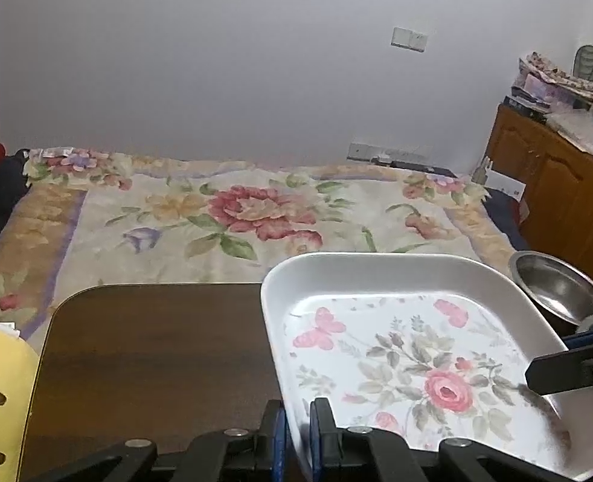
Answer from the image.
Question: From the camera, how far is the floral cover @ (239, 214)? Give it in inches. Leave out the unit.
Answer: 42

Question: From the camera, how far is the dark wooden table @ (154, 347)? Give it in inches. Leave out the unit.
Answer: 12

Question: From the camera, how far is the white rectangular plate @ (420, 371)? Give it in inches. Leave out the unit.
Answer: 8

Question: From the camera, how far is the point at (480, 248)? Give it in inches. Leave out the unit.
Answer: 44

